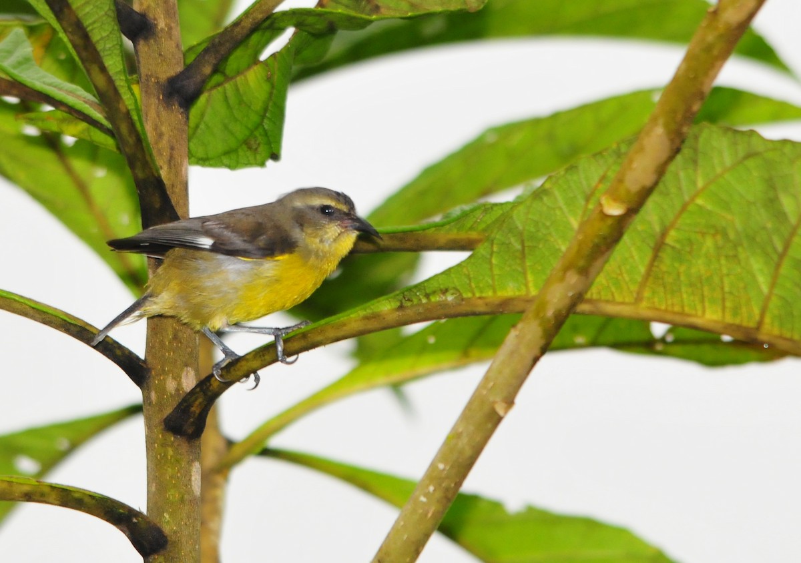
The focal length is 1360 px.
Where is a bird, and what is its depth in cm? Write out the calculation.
Location: (244, 264)
Edges: (93, 341), (369, 223)
Apparent size = sqrt((369 - 93)^2 + (341 - 223)^2) = 300 px
Real size ≈ 11.5 cm
Distance = focal length * real size / apparent size = 1360 * 11.5 / 300 = 52.1 cm
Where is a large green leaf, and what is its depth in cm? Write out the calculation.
Location: (484, 347)
Edges: (247, 439), (784, 355)
Apparent size = sqrt((784 - 247)^2 + (439 - 355)^2) = 544 px
Real size ≈ 18.5 cm
Distance = focal length * real size / apparent size = 1360 * 18.5 / 544 = 46.2 cm
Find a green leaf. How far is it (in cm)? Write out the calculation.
Location: (241, 109)
Edges: (213, 165), (288, 45)
Apparent size = sqrt((288 - 213)^2 + (165 - 45)^2) = 142 px
Real size ≈ 4.4 cm
Distance = focal length * real size / apparent size = 1360 * 4.4 / 142 = 42.1 cm
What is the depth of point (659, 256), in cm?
38.9
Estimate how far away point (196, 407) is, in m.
0.370
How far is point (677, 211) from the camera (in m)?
0.386
